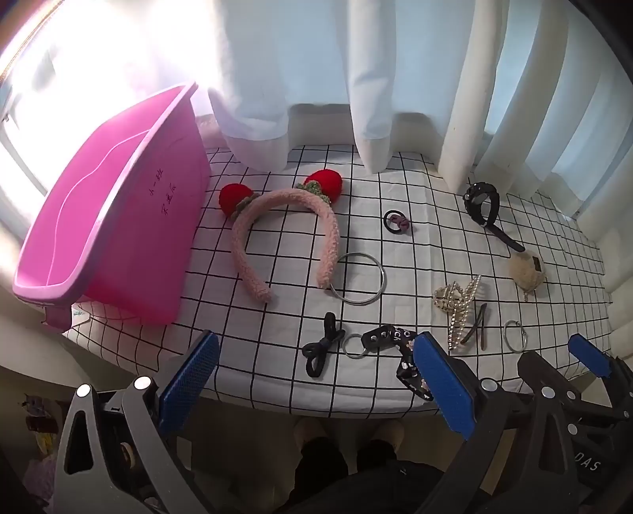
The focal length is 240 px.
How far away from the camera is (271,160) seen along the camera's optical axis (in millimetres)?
384

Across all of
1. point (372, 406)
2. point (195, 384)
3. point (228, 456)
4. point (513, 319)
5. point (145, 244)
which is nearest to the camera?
point (195, 384)

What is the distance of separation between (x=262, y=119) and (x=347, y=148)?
7.18 inches

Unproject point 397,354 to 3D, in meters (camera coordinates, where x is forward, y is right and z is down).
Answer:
(0.265, 0.096, 0.108)

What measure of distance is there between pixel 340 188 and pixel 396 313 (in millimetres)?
200

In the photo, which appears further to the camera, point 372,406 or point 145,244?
point 372,406

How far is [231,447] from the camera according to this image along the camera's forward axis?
2.637 feet

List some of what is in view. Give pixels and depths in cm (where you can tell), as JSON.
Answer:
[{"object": "black bow tie", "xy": [323, 348]}, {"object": "black watch", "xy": [485, 208], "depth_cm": 36.1}, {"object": "pink fuzzy headband", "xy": [239, 245], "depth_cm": 31.2}, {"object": "checked tablecloth", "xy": [396, 253], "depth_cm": 32.5}, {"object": "silver bangle", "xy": [358, 279]}, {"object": "pink bin", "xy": [131, 222], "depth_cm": 18.2}]

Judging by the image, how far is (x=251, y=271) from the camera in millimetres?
297

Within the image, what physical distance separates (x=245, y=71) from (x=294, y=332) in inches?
13.88

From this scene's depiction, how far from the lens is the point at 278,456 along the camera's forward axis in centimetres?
78.9

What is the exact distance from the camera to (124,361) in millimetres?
264

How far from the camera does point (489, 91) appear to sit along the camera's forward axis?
0.619 ft

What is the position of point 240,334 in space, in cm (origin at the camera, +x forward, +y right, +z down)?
(28.3, -9.5, 8.7)

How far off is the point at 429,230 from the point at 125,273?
0.392 metres

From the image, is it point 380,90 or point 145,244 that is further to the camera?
point 380,90

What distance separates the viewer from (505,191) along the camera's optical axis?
1.174ft

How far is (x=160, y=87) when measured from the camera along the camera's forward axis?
287 mm
